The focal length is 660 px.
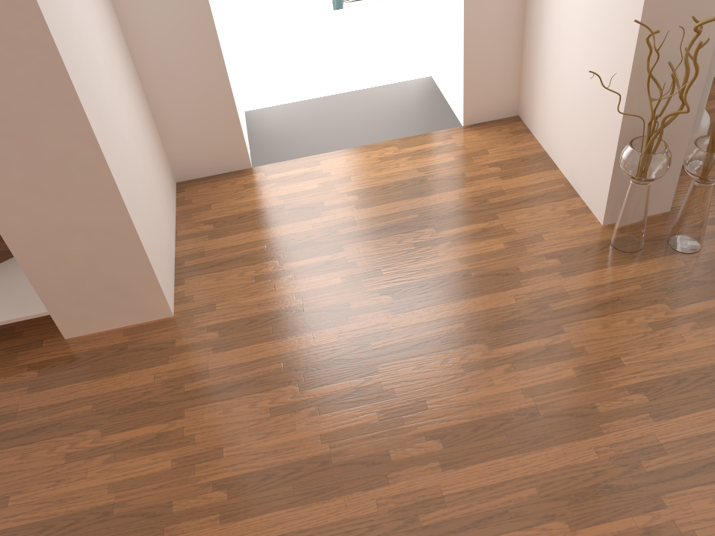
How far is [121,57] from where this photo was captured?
3.15 m

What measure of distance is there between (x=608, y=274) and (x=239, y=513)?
73.9 inches

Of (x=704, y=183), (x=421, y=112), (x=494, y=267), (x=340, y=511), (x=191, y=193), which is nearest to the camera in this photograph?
(x=340, y=511)

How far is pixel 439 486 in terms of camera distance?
231cm

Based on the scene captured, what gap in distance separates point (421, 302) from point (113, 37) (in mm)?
1865

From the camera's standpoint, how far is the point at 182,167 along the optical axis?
3.85 metres

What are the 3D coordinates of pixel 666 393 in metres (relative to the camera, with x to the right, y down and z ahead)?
(1.17, 0.48, 2.49)

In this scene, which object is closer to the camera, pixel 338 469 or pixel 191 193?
pixel 338 469

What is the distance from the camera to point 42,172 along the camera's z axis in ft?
8.17

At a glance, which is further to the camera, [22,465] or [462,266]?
[462,266]

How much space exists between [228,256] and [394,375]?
3.80ft

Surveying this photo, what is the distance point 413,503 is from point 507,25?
8.64ft

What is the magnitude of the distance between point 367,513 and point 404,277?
3.86 feet

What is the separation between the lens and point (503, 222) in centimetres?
332

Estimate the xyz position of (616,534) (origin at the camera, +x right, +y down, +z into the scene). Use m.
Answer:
(0.84, 0.86, 2.12)

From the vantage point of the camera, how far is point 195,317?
3.06 m

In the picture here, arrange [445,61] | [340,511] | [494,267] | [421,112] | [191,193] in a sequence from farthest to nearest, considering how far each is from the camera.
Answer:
[421,112] → [445,61] → [191,193] → [494,267] → [340,511]

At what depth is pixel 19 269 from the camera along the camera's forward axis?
3.16m

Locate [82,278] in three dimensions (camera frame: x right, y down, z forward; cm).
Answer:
(-117, 4, 284)

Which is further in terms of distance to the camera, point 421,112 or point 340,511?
point 421,112

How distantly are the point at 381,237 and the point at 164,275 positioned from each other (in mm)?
1065

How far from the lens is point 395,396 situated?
261 cm

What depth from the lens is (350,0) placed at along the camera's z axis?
5.54m
